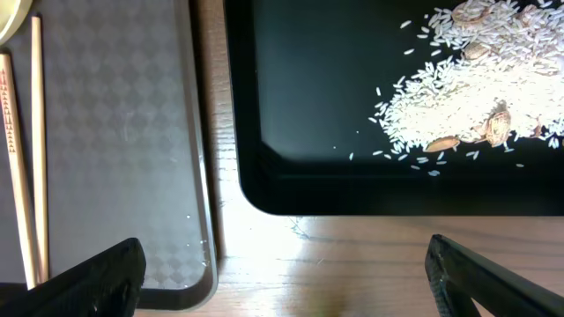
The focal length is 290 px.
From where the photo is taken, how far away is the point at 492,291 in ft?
0.212

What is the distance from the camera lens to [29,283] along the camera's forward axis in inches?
10.52

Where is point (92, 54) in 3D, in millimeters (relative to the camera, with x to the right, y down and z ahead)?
(-131, -72, 198)

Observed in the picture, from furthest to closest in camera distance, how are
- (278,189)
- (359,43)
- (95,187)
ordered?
(95,187) → (278,189) → (359,43)

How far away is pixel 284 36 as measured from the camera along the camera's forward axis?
187mm

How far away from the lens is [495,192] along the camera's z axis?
0.205m

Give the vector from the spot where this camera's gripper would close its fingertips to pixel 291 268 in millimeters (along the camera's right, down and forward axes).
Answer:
(11, 66, 165)

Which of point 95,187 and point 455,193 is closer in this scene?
point 455,193

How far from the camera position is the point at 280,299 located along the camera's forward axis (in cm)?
27.5

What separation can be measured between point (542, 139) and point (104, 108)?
0.318m

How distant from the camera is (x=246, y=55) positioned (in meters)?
0.186

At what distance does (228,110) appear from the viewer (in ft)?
0.685

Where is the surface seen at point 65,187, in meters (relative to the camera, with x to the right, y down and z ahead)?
(-0.180, 0.026, 0.239)

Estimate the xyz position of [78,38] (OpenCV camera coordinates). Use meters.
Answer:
(-0.138, -0.082, 0.195)

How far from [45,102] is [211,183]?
137 mm

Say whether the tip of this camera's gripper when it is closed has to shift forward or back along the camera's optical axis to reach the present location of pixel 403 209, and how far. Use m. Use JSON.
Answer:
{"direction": "forward", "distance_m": 0.095}

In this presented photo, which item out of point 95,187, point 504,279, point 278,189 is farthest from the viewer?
point 95,187

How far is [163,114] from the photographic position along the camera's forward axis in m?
0.211

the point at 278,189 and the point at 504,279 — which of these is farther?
the point at 278,189

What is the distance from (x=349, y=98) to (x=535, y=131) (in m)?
0.130

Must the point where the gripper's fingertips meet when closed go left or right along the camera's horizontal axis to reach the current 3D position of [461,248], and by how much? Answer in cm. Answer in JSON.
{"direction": "right", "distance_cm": 5.3}

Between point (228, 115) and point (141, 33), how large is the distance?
0.079 metres

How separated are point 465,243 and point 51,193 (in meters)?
0.355

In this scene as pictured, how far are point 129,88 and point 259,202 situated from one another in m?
0.125

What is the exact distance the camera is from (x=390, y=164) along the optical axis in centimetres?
21.5

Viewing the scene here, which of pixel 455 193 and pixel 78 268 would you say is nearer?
pixel 78 268

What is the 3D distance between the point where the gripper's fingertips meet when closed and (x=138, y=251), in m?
0.048
